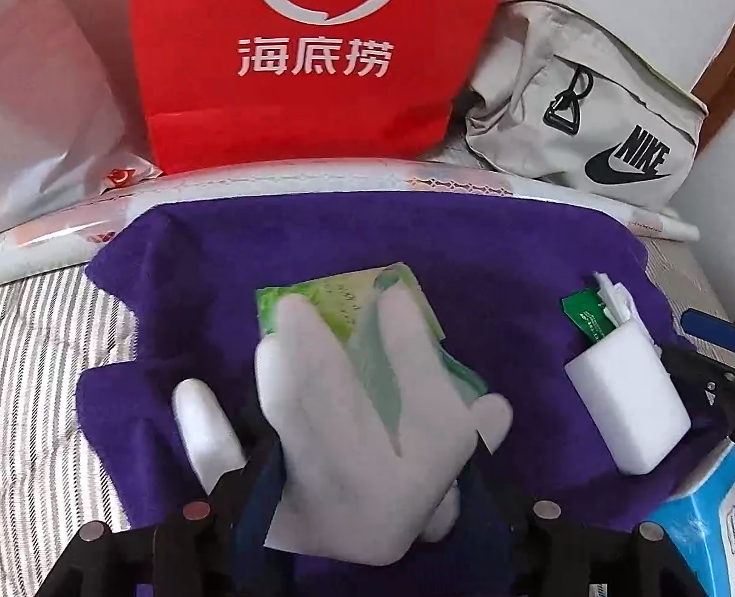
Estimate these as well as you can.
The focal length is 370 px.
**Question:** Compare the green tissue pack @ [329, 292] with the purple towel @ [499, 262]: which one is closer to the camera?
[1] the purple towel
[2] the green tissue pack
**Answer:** [2] the green tissue pack

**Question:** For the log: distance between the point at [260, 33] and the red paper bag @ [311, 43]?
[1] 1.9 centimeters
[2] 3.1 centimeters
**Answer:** [2] 3.1 centimeters

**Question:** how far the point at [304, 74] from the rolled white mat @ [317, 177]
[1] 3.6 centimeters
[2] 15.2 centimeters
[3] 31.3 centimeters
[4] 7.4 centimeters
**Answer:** [4] 7.4 centimeters

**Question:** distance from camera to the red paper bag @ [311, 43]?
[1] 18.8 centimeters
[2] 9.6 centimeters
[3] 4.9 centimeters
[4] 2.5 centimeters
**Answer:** [1] 18.8 centimeters

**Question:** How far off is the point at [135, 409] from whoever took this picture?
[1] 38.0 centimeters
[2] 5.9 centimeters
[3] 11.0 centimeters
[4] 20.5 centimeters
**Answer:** [3] 11.0 centimeters

